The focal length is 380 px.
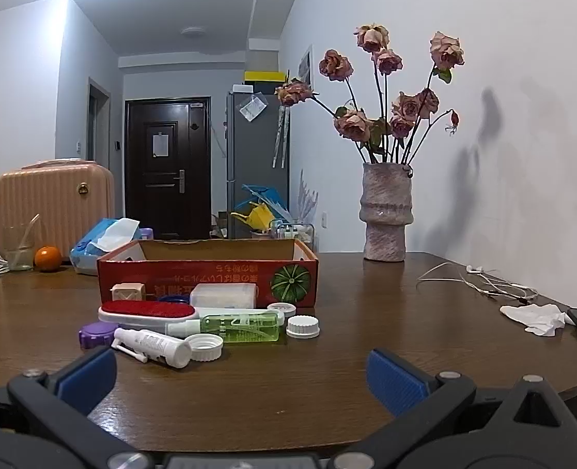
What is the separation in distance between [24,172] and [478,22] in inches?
44.85

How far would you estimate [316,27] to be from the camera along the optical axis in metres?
2.273

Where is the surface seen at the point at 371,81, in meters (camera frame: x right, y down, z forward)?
(0.353, -0.629, 1.474)

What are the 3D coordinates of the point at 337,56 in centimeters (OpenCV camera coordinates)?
(11.1, -38.2, 75.9)

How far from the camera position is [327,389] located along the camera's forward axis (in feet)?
1.041

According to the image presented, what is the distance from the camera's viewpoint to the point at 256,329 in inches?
16.12

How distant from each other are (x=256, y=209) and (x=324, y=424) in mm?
2808

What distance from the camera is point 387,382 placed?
0.380 feet

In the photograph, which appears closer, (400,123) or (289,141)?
(400,123)

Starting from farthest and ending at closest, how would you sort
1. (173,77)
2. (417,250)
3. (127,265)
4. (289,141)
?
(173,77) > (289,141) > (417,250) > (127,265)

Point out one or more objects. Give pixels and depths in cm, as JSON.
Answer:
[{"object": "purple lid", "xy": [95, 333], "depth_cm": 37.1}, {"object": "red cardboard box", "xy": [208, 275], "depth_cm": 52.4}, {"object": "red lint brush", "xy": [146, 309], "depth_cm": 42.5}, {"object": "white spray bottle", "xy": [154, 345], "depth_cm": 34.4}, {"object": "green bottle", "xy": [239, 327], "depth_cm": 40.4}]

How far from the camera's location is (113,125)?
13.588 feet

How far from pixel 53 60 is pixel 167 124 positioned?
85.99 inches

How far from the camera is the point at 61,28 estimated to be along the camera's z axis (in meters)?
2.436

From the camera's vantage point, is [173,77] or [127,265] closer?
[127,265]

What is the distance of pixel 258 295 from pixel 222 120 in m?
4.533

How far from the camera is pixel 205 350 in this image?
361mm

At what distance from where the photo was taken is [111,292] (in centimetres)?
50.9
